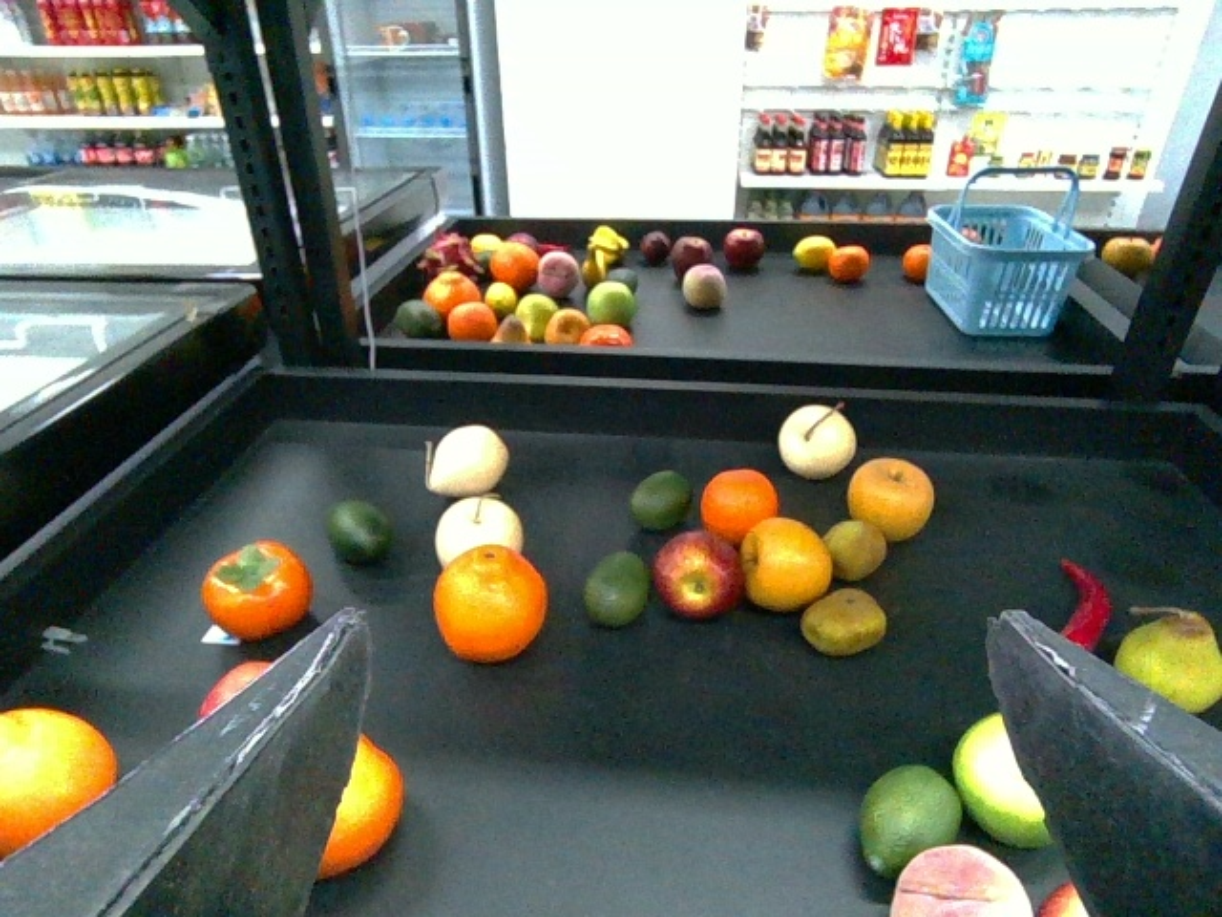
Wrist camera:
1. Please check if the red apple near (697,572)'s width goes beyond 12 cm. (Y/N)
N.
